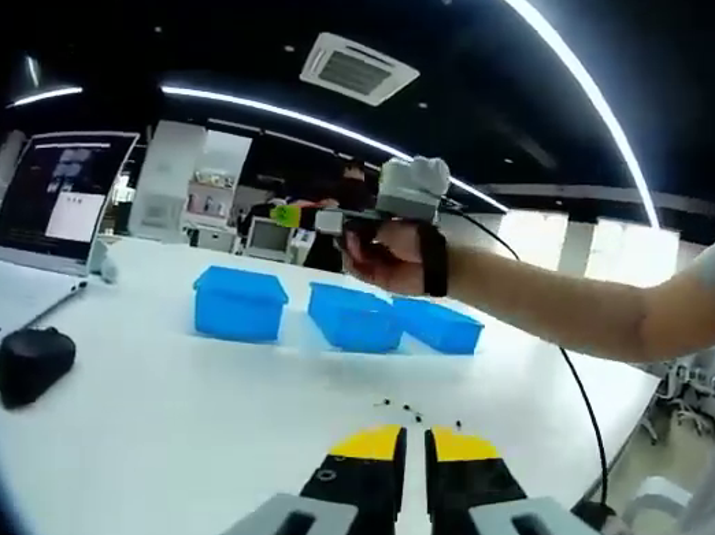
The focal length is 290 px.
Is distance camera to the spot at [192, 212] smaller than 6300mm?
yes

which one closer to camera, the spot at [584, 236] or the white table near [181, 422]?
The white table near [181, 422] sits closer.

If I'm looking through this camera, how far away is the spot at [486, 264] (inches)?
Somewhere near 10.3in.

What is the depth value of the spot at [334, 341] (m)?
That's 0.373m.

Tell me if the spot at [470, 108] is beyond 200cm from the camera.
yes

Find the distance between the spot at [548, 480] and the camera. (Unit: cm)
About 13.6cm.

